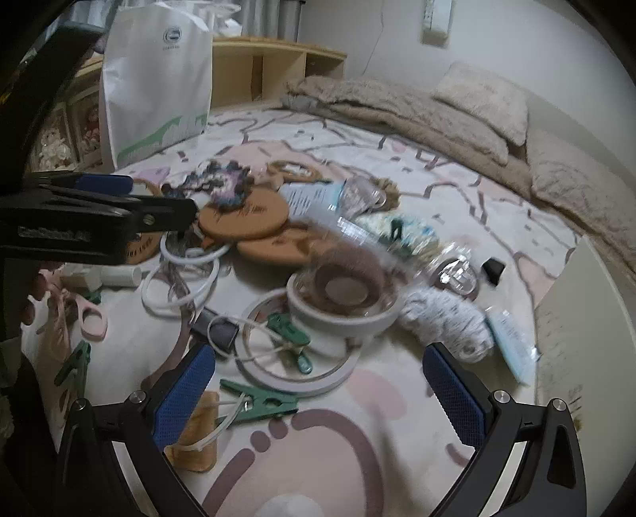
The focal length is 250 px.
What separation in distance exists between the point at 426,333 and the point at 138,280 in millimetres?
253

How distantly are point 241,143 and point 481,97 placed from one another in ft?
2.67

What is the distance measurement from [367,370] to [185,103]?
601mm

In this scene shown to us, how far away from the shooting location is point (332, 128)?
622 mm

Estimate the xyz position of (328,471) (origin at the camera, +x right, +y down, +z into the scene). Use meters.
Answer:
(0.005, 0.114, 0.107)

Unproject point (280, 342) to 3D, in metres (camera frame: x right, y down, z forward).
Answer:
(-0.027, 0.046, 0.159)

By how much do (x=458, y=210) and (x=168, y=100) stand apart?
60.2 centimetres

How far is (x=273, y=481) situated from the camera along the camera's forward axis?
100mm

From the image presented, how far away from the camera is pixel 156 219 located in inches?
3.71

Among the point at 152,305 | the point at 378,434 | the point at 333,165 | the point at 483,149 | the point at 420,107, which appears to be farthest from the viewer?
the point at 420,107

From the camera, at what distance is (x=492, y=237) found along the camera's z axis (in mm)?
309

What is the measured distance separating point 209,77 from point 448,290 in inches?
25.54

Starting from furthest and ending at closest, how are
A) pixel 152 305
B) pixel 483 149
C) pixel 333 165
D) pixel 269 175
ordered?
pixel 483 149
pixel 333 165
pixel 269 175
pixel 152 305

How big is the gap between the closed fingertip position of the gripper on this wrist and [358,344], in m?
0.04

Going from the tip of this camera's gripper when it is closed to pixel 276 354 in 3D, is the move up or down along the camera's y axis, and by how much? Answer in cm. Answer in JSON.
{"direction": "down", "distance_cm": 2.0}

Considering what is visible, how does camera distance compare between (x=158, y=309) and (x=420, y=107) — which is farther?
(x=420, y=107)

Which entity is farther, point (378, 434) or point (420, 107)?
point (420, 107)

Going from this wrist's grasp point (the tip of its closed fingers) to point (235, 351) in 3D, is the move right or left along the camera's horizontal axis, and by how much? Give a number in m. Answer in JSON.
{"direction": "left", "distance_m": 0.059}

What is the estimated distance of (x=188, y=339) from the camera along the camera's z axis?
0.16 metres

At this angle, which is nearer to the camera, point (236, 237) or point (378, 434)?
point (378, 434)

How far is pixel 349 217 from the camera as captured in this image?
263mm

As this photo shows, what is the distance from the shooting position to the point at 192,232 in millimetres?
217

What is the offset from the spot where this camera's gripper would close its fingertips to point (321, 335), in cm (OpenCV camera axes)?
(0.0, 0.8, 4.4)

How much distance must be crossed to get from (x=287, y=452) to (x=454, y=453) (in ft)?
0.35

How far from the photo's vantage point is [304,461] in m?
0.11

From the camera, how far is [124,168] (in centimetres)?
33.6

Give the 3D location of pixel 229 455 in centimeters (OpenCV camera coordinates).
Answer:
(-5.4, 10.7, 10.8)
